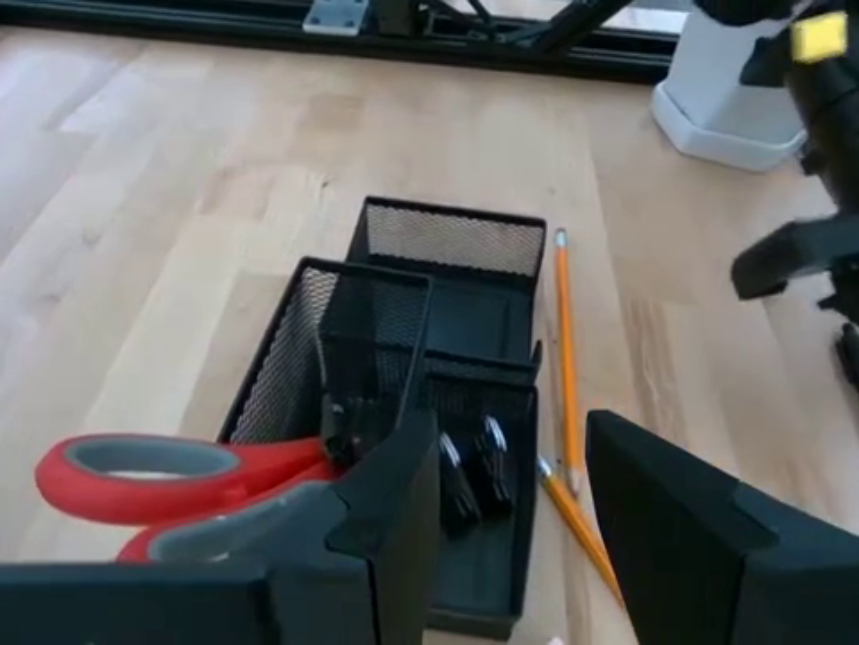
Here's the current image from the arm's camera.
Prompt: Which side of the black pen seen at (850,346) is the midpoint between the pencil seen at (568,507) and the black pen seen at (850,346), left or right?
Response: Left.

Prompt: Interpolating halfway from the black pen seen at (850,346) toward the pencil seen at (568,507), is the new point to the right or left of where you started?
Response: Left.

Prompt: Were the two exactly the same model, which would appear tinier in this gripper's view, the scissors seen at (229,490) or the black pen seen at (850,346)?
Response: The black pen.

Prompt: Suppose a haze effect is added that grows stronger toward the top of the picture; which of the black pen seen at (850,346) or the pencil seen at (568,507) looks hazier?
Response: The black pen.

Prompt: If the lens is focused on the scissors seen at (229,490), should I tell the photographer to turn the focus nearer or farther to sharpen the black pen seen at (850,346)?
Response: Farther.

